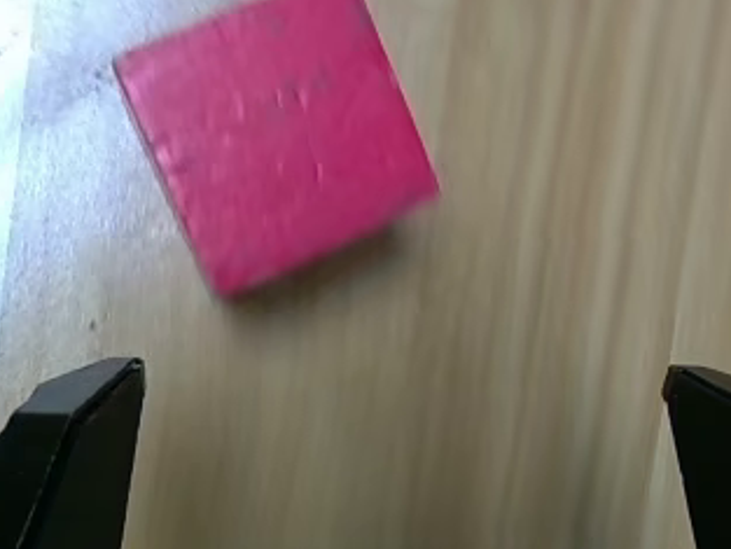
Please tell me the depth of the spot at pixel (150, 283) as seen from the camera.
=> roughly 175 mm
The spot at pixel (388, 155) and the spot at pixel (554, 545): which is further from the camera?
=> the spot at pixel (554, 545)
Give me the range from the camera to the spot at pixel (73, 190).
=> roughly 173 mm
